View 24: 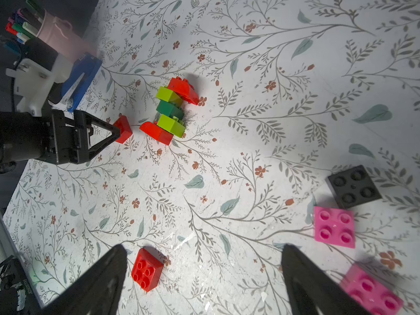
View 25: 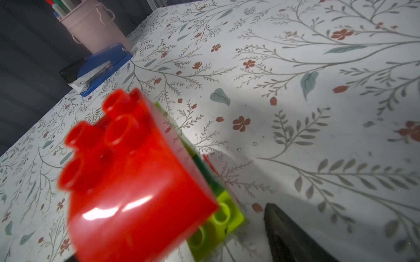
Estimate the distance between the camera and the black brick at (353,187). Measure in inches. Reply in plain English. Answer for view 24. The photo places the black brick at (353,187) at a depth of 6.9 inches.
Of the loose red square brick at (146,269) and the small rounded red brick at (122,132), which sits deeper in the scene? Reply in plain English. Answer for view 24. Comparing the small rounded red brick at (122,132) and the loose red square brick at (146,269), the more distant object is the small rounded red brick.
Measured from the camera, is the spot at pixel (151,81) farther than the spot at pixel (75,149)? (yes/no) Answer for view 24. Yes
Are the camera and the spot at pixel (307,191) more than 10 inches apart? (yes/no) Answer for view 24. No
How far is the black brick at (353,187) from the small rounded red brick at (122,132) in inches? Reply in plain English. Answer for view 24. A string stretched from the black brick at (353,187) to the small rounded red brick at (122,132) would measure 14.0 inches.
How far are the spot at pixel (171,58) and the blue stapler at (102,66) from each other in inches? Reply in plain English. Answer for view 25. The distance of the spot at pixel (171,58) from the blue stapler at (102,66) is about 7.4 inches.
